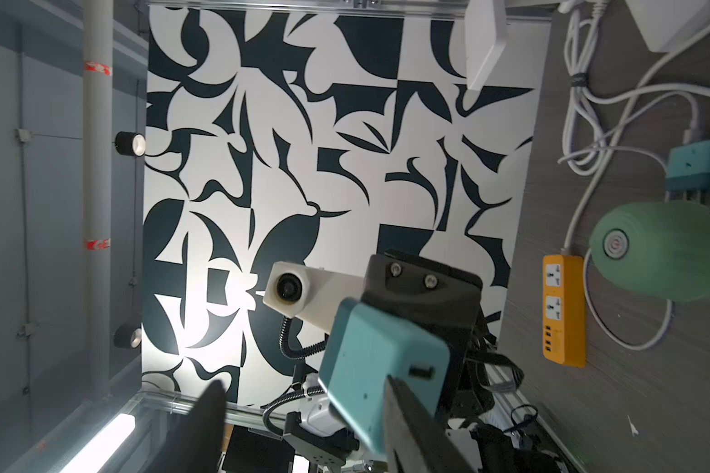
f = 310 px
- How far ahead along the tool axis is the mint green grinder from the TCP?
- Roughly 16.7 cm
- Does the mint green grinder appear on the left or right relative to the tool tip?
- Right
